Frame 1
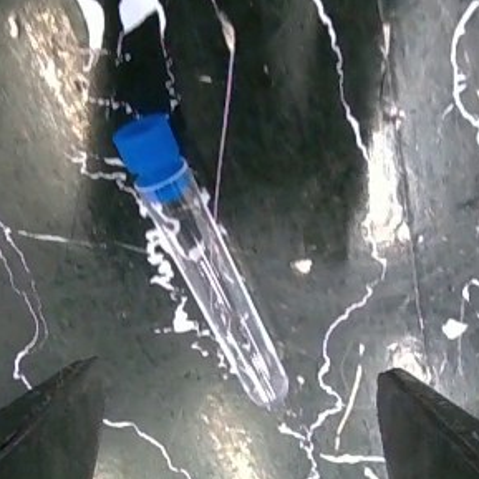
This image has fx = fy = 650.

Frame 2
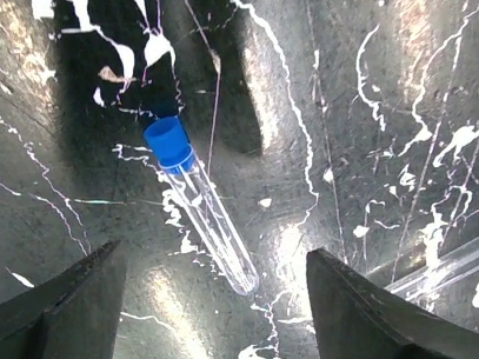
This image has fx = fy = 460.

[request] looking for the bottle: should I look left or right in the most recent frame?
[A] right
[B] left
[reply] [B]
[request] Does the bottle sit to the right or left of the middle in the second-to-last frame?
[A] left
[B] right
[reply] [A]
